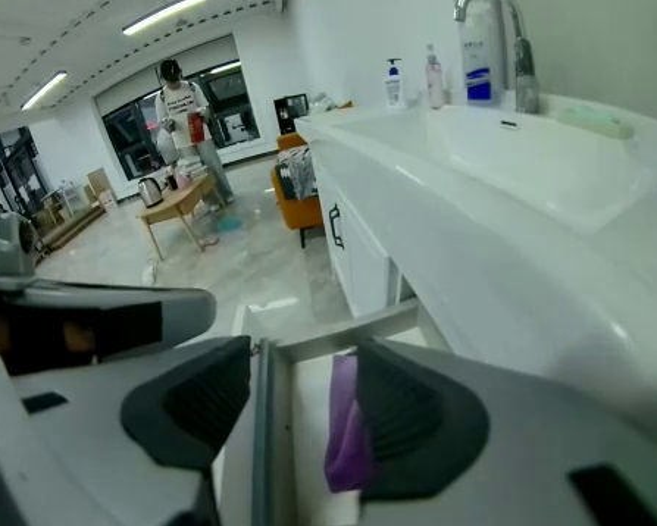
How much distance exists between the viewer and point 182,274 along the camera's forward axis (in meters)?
1.39

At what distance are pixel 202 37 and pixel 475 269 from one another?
16.284 ft

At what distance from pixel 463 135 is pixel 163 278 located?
6.029 ft

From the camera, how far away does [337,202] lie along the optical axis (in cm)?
52.1

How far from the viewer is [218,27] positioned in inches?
88.30

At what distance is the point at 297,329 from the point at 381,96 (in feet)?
4.03

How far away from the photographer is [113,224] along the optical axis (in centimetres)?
265.0

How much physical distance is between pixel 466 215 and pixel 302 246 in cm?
135.7

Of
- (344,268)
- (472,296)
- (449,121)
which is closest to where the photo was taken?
(472,296)

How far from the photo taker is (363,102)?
3.941ft

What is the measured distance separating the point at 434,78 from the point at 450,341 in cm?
68.9

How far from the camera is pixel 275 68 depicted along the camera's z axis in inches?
114.30

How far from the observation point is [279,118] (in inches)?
130.84

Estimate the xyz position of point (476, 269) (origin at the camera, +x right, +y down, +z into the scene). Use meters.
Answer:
(0.050, 0.003, 0.070)

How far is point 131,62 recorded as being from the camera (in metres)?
2.13

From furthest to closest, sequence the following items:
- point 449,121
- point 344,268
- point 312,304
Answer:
point 312,304 → point 344,268 → point 449,121

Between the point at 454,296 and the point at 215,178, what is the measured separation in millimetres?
2389

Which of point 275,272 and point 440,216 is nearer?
point 440,216

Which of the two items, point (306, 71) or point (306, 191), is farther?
point (306, 71)

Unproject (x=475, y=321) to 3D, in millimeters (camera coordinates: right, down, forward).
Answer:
(55, 23, 77)

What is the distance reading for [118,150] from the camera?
3.13m

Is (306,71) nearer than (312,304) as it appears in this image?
No

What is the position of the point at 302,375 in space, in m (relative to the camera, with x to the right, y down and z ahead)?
(-0.037, 0.171, 0.325)
